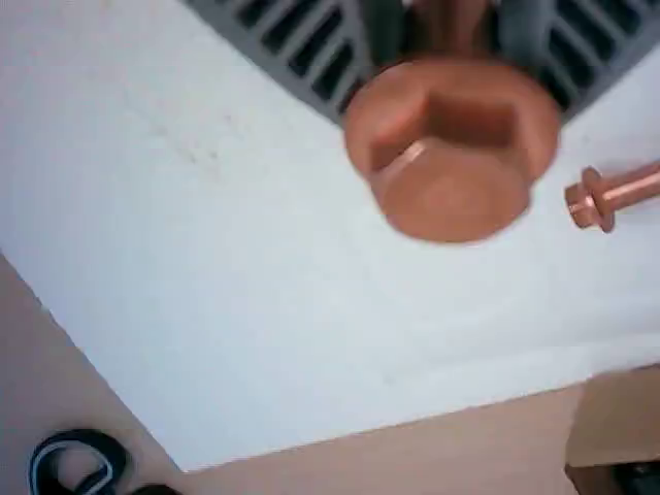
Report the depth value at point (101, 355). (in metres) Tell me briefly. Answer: 0.233 metres, roughly.
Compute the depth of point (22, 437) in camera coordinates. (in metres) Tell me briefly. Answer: Depth: 0.234 metres.
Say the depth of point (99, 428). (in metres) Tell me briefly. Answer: Depth: 0.236 metres.
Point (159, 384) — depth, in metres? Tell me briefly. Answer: Depth: 0.234 metres.
